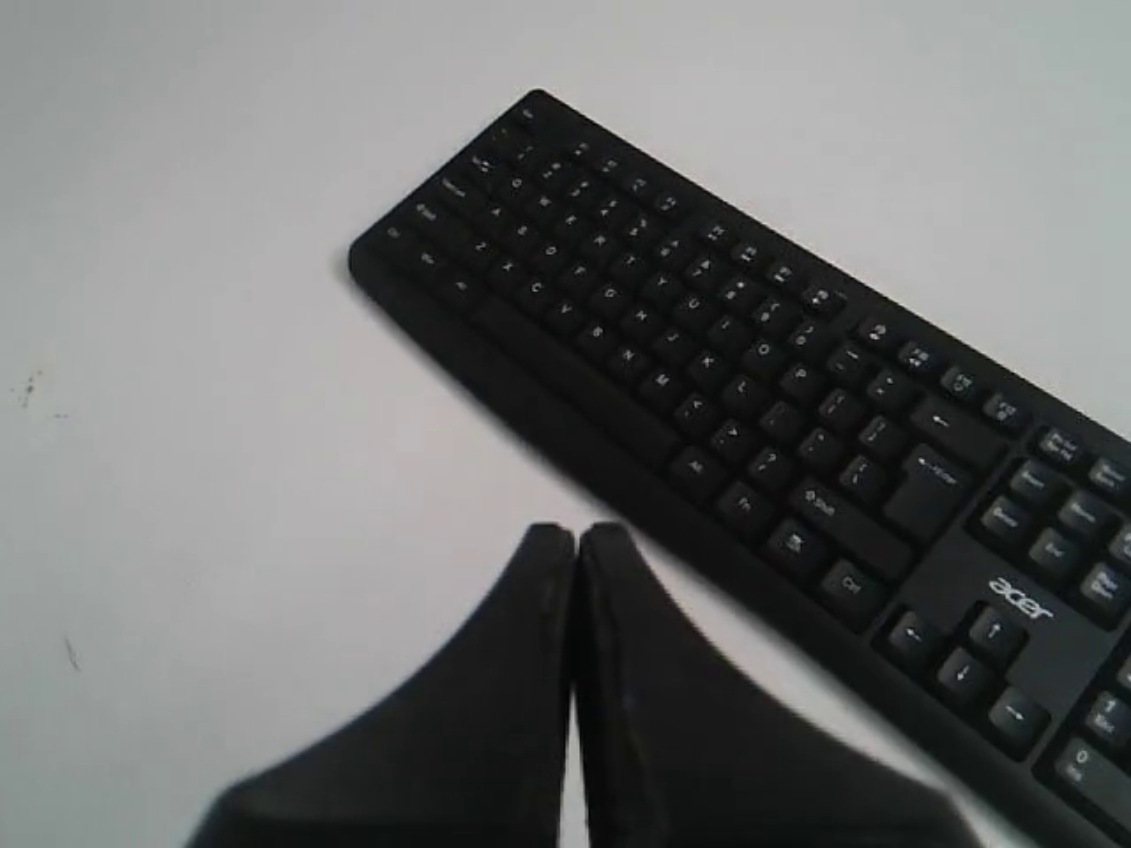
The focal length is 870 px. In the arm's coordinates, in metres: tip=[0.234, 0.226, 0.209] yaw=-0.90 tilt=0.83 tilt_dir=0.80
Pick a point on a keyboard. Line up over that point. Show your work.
Keyboard: pixel (909, 507)
Spot straight below the gripper: (632, 756)
Error right in the image ≈ 0.107 m
Error up in the image ≈ 0.086 m
Image right, in the arm's axes = (cos(yaw), sin(yaw)) = (cos(-0.90), sin(-0.90)) = (0.622, -0.783)
Image up, in the arm's axes = (-sin(yaw), cos(yaw)) = (0.783, 0.622)
Move = error right × image right + error up × image up = 0.107 × (0.622, -0.783) + 0.086 × (0.783, 0.622) = (0.134, -0.030) m
Goal = tip + move = (0.234, 0.226) + (0.134, -0.030) = (0.368, 0.196) m
Length of the move = √(0.134² + (-0.030)²) = 0.137 m
Already lined up (within 0.02 m)? 0.137 ≥ 0.02, so no
